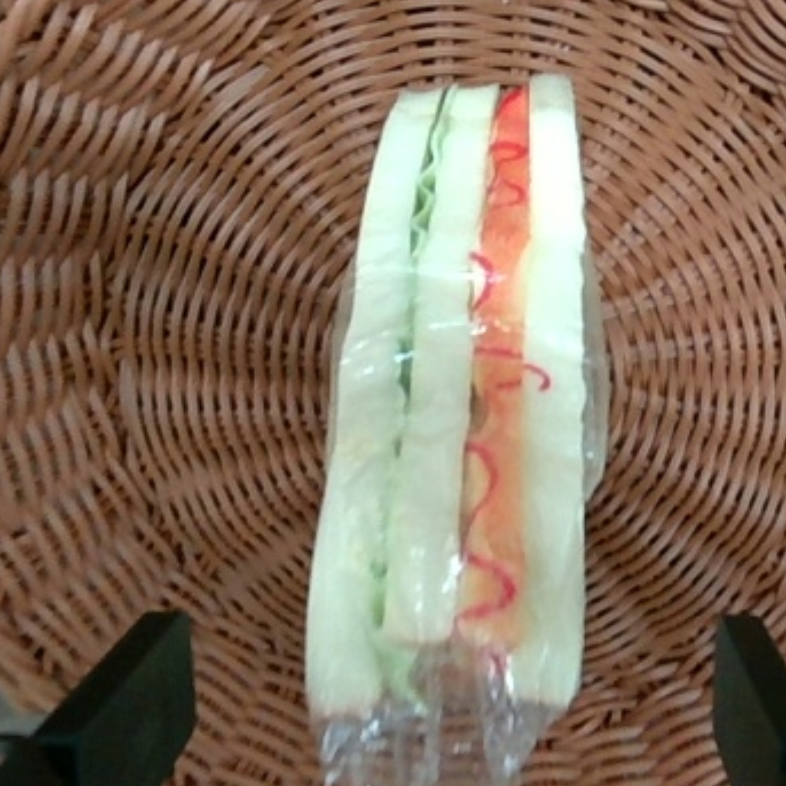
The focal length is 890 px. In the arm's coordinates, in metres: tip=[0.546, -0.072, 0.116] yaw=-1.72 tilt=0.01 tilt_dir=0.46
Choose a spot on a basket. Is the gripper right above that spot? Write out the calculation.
Basket: pixel (65, 239)
Going straight down, the gripper lands at: (460, 628)
Error right in the image ≈ -0.111 m
Error up in the image ≈ 0.068 m
Image right, in the arm's axes = (cos(yaw), sin(yaw)) = (cos(-1.72), sin(-1.72)) = (-0.149, -0.989)
Image up, in the arm's axes = (-sin(yaw), cos(yaw)) = (0.989, -0.149)
Move = error right · image right + error up · image up = -0.111 · (-0.149, -0.989) + 0.068 · (0.989, -0.149) = (0.084, 0.100) m
New position = tip + move = (0.546, -0.072) + (0.084, 0.100) = (0.630, 0.028) m
Length of the move = √(0.084² + 0.100²) = 0.131 m
Lined up (within 0.02 m)? 0.131 ≥ 0.02, so no
